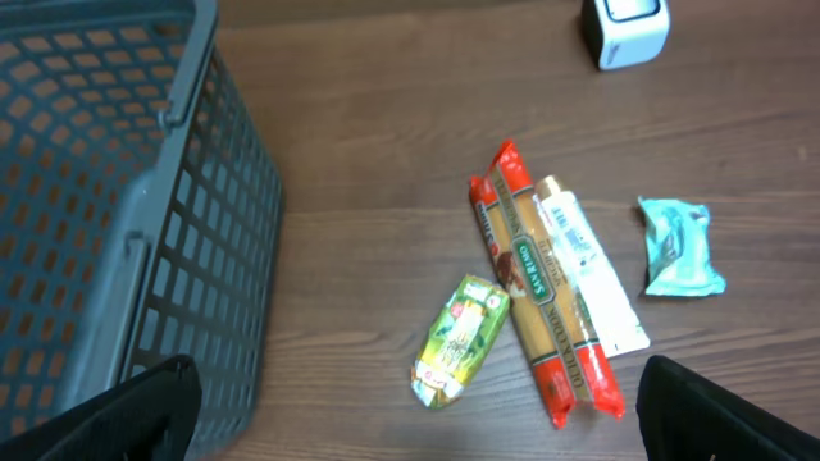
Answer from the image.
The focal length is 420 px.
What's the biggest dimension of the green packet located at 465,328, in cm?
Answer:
It's about 14.5 cm long.
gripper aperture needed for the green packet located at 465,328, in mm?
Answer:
Best guess: 65 mm.
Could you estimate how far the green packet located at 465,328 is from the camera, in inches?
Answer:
It's roughly 17.7 in from the lens.
